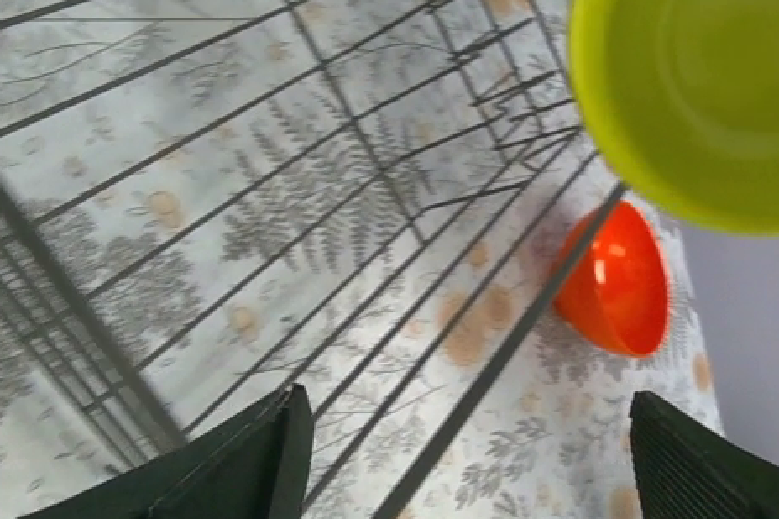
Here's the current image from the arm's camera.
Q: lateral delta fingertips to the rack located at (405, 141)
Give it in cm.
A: left by 4.0 centimeters
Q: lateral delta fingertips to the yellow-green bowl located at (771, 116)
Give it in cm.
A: right by 9.4 centimeters
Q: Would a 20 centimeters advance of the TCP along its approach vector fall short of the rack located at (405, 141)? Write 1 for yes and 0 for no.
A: 1
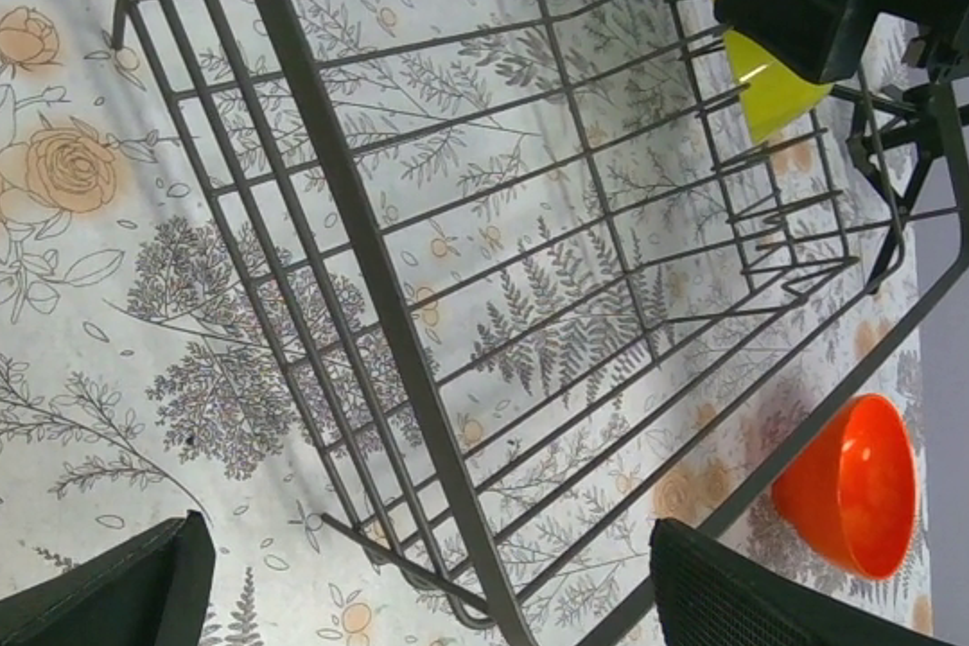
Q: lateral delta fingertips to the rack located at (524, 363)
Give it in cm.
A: right by 4.3 centimeters
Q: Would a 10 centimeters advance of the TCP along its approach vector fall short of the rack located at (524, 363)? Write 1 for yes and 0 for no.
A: 1
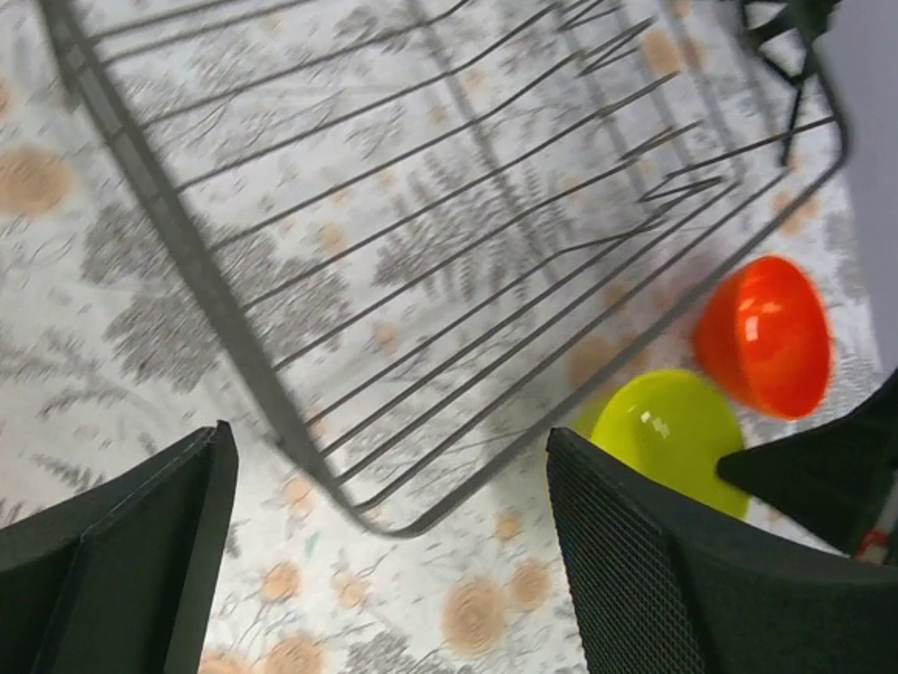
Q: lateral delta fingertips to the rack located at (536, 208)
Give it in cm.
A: right by 9.2 centimeters
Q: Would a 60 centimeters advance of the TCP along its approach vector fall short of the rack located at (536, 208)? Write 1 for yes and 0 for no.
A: 0
